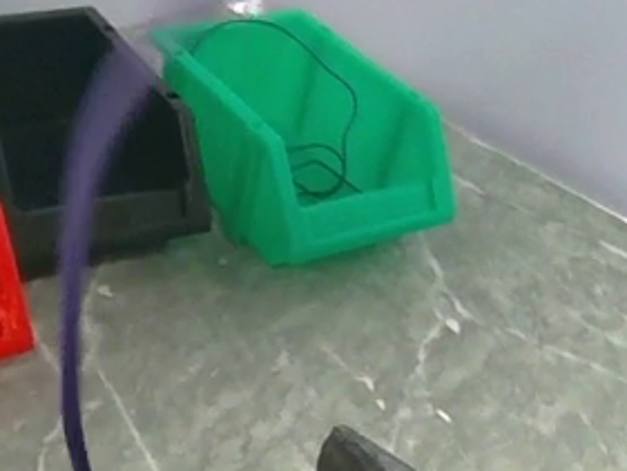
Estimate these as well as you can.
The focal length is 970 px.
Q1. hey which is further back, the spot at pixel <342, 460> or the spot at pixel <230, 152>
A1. spot at pixel <230, 152>

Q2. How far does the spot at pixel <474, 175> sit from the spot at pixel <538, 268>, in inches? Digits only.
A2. 4.1

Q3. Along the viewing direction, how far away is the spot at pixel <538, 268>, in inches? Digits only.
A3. 24.7

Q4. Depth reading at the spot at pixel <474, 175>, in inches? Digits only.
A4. 27.8

